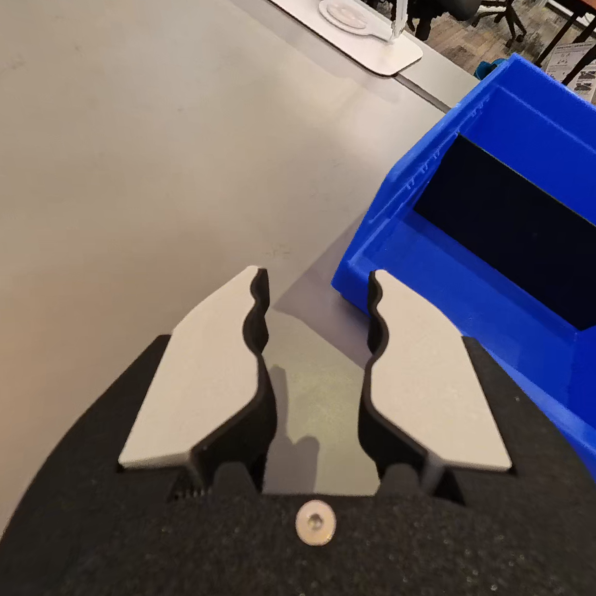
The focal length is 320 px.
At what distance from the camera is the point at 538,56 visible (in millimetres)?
3161

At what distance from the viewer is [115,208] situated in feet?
0.723

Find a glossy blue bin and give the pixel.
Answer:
[560,393]

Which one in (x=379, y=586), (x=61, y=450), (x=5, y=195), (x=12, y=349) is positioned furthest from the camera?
(x=5, y=195)

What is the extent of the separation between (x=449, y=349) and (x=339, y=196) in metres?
0.225

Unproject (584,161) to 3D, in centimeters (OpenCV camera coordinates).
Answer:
(28.4, -13.5, 30.1)

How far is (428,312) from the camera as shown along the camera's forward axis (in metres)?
0.099

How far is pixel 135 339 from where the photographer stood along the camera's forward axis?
0.183 meters

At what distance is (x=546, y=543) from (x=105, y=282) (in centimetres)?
21.3

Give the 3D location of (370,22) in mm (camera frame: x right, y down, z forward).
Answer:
(111, -420, 486)

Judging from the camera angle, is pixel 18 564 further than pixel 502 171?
No

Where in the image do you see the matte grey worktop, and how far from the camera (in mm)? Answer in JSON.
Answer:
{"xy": [100, 163], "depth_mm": 235}

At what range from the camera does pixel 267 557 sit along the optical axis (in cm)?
4.6

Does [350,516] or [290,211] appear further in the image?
[290,211]

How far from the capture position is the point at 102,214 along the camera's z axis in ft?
0.706

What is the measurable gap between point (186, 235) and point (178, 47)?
0.236 meters

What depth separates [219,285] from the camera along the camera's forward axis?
212 mm

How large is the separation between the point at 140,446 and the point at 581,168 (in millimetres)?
427

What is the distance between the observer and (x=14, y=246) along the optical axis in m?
0.192
